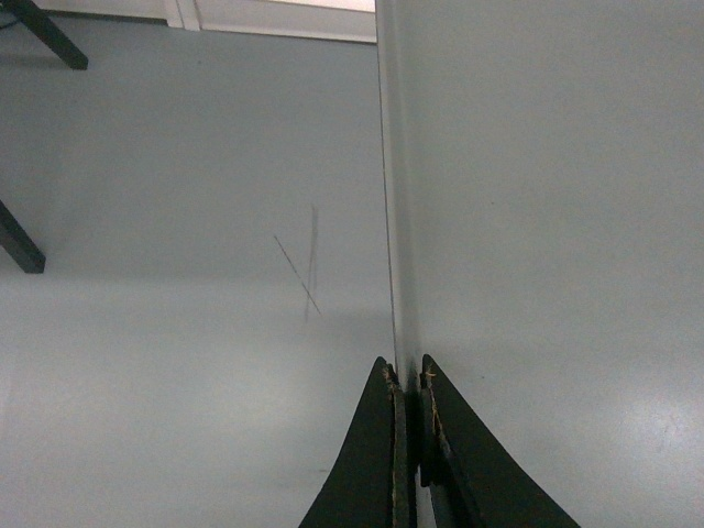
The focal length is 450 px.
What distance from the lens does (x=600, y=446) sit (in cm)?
10.5

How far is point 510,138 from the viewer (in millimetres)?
135

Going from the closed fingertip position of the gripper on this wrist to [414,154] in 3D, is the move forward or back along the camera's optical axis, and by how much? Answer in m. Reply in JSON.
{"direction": "forward", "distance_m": 0.033}

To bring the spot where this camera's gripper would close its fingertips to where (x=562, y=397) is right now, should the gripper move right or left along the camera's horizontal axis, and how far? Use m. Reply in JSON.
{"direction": "right", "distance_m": 0.039}

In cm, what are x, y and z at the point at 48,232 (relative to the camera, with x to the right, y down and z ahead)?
(-68.2, -8.3, 95.4)

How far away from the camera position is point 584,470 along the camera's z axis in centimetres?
10.3

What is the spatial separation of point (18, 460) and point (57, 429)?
3.06 inches

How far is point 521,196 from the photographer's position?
0.128 meters

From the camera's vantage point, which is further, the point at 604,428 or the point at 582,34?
the point at 582,34

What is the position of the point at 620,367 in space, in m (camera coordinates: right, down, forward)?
(0.066, 0.025, 0.114)

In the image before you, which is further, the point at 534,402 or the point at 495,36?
the point at 495,36

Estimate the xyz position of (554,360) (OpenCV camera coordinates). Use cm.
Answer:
(4.7, 2.2, 11.1)

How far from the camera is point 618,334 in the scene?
119 millimetres

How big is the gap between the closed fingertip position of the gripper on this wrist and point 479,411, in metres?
0.022

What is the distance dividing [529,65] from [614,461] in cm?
12.1

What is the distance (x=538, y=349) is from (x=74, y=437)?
94.5cm

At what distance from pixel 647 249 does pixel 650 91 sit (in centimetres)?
5.9

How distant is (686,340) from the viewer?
12.1cm

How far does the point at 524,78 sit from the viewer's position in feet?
0.471

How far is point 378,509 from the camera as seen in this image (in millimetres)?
61

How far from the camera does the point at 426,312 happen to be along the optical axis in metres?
0.116

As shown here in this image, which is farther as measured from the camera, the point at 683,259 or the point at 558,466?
the point at 683,259

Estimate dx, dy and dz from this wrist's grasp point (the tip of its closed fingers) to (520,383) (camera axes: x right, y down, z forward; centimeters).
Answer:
(2.9, 0.4, 0.6)

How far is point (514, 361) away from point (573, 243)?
0.043 m

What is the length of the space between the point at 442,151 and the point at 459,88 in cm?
2.3
